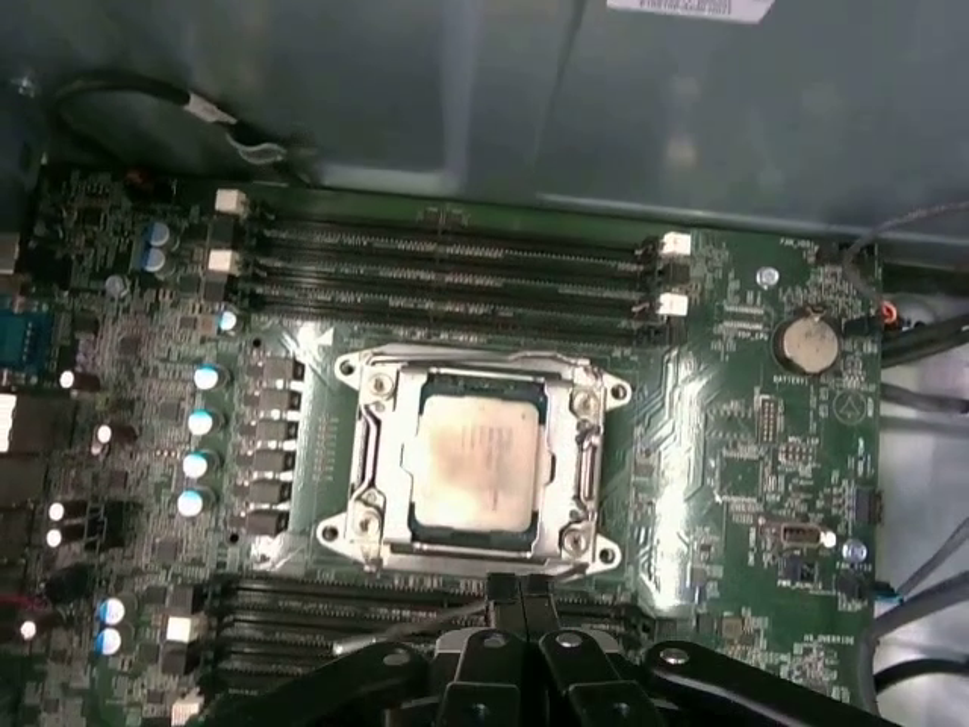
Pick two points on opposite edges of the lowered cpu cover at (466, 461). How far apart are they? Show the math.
Physical span ≈ 8.3 cm
Edges: (352, 454), (600, 470)
Apparent span = √((600 − 352)² + (470 − 454)²) = 249 px
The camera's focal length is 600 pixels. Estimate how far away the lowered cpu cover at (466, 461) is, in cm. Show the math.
Distance = focal length × physical span ÷ apparent span = 600 × 8.3 ÷ 249 = 20.0 cm
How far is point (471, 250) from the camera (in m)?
0.21
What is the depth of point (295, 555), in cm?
20.0
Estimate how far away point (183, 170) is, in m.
0.21
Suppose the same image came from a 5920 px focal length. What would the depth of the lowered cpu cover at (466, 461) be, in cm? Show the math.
Distance = focal length × physical span ÷ apparent span = 5920 × 8.3 ÷ 249 = 197.3 cm
